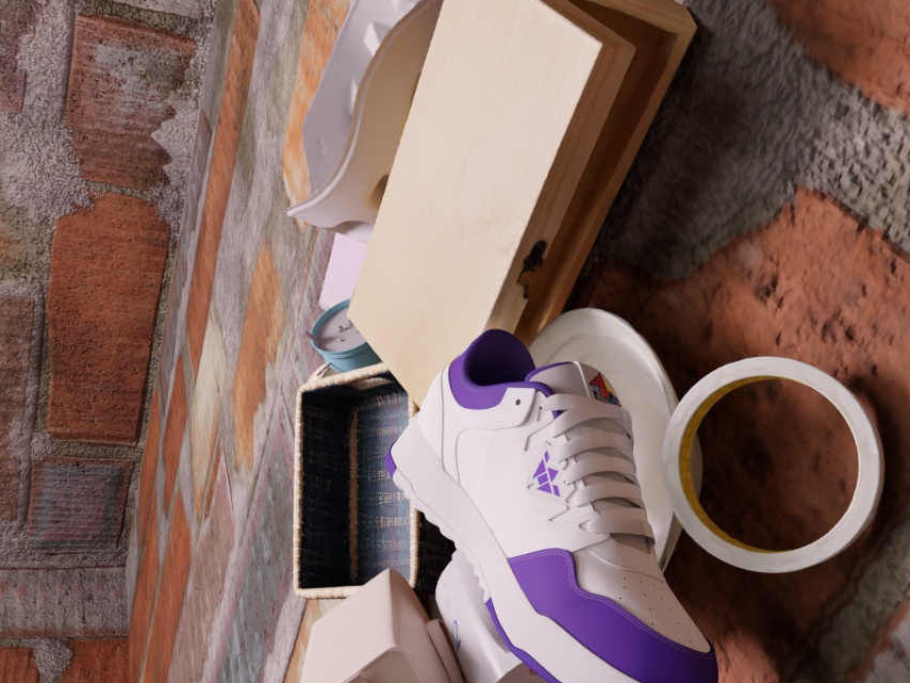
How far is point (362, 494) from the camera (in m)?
0.790
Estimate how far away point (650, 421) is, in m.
0.525
